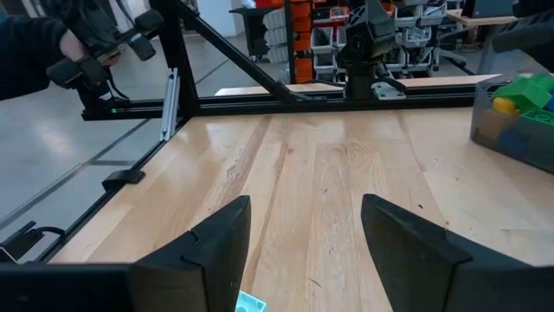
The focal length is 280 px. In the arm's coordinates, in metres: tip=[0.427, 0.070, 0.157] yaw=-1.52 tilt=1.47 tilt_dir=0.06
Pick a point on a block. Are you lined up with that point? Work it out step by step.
Block: at (530, 95)
Where the gripper would land if lowered straight down: below the image
Offset right in the image ≈ 0.299 m
Offset up in the image ≈ 0.254 m
Image right, in the arm's axes = (cos(yaw), sin(yaw)) = (cos(-1.52), sin(-1.52)) = (0.051, -0.999)
Image up, in the arm's axes = (-sin(yaw), cos(yaw)) = (0.999, 0.051)
Move = offset right × image right + offset up × image up = 0.299 × (0.051, -0.999) + 0.254 × (0.999, 0.051) = (0.269, -0.286) m
Goal = tip + move = (0.427, 0.070) + (0.269, -0.286) = (0.696, -0.216) m
Length of the move = √(0.269² + (-0.286)²) = 0.393 m
Lined up (within 0.02 m)? 0.393 ≥ 0.02, so no
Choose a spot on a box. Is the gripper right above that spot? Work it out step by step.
Box: at (518, 135)
Where the gripper would land if lowered straight down: below the image
Offset right in the image ≈ 0.283 m
Offset up in the image ≈ 0.236 m
Image right, in the arm's axes = (cos(yaw), sin(yaw)) = (cos(-1.52), sin(-1.52)) = (0.051, -0.999)
Image up, in the arm's axes = (-sin(yaw), cos(yaw)) = (0.999, 0.051)
Move = offset right × image right + offset up × image up = 0.283 × (0.051, -0.999) + 0.236 × (0.999, 0.051) = (0.250, -0.271) m
Goal = tip + move = (0.427, 0.070) + (0.250, -0.271) = (0.677, -0.201) m
Length of the move = √(0.250² + (-0.271)²) = 0.369 m
Lined up (within 0.02 m)? 0.369 ≥ 0.02, so no
